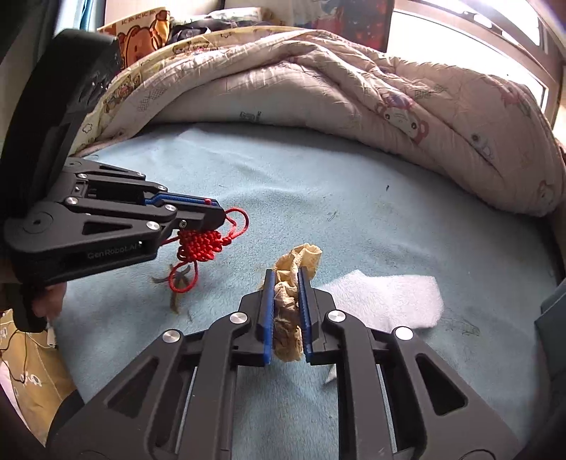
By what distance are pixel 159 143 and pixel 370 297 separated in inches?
17.12

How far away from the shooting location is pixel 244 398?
0.104 metres

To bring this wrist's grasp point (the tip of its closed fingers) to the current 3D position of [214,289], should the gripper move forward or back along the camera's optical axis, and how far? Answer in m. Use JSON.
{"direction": "forward", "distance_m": 0.033}

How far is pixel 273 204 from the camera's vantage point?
238 mm

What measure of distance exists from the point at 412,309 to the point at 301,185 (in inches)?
7.54

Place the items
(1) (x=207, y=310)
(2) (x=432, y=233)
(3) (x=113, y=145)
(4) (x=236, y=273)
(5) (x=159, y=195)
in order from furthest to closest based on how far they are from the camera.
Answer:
1. (3) (x=113, y=145)
2. (2) (x=432, y=233)
3. (4) (x=236, y=273)
4. (1) (x=207, y=310)
5. (5) (x=159, y=195)

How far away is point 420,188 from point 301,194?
8.02 inches

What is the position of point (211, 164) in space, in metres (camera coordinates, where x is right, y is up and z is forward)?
(-0.108, 0.086, 0.297)

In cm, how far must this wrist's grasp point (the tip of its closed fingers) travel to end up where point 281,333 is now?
3.4

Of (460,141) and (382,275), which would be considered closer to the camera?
(382,275)

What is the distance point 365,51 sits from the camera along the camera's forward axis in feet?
1.303

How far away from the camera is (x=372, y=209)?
24.8cm

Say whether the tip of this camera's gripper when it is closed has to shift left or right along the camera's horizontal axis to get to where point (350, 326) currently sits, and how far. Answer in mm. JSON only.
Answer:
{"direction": "right", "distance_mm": 23}

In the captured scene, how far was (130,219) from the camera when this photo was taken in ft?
0.292

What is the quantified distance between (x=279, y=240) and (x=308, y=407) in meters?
0.145

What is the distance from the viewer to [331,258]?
0.631 feet

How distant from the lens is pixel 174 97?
360 mm

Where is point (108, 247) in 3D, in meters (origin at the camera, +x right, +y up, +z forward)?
(-0.075, -0.010, 0.070)

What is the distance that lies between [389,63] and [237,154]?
1.451ft

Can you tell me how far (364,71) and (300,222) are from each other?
0.398 metres

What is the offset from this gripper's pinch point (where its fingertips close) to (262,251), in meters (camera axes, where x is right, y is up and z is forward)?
(-0.021, 0.012, 0.064)

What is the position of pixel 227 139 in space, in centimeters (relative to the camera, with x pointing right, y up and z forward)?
(-10.4, 15.1, 36.3)

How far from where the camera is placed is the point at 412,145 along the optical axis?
0.330 m

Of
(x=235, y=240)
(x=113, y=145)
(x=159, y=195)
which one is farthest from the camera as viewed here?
(x=113, y=145)

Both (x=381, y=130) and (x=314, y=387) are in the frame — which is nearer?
(x=314, y=387)

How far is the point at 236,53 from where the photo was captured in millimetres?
341

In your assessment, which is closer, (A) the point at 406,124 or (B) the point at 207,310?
(B) the point at 207,310
